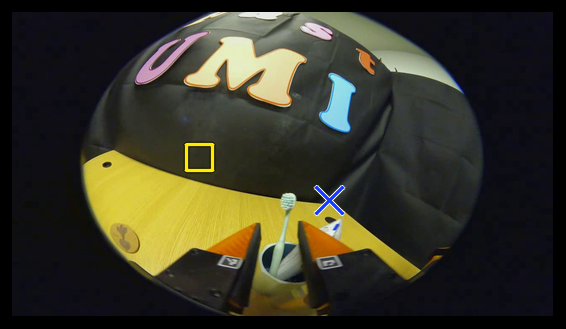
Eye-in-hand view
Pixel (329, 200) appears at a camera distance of 57 centimeters.
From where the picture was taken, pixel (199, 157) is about 35 centimeters away.
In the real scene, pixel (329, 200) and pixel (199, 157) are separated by 54 centimeters, point to point.
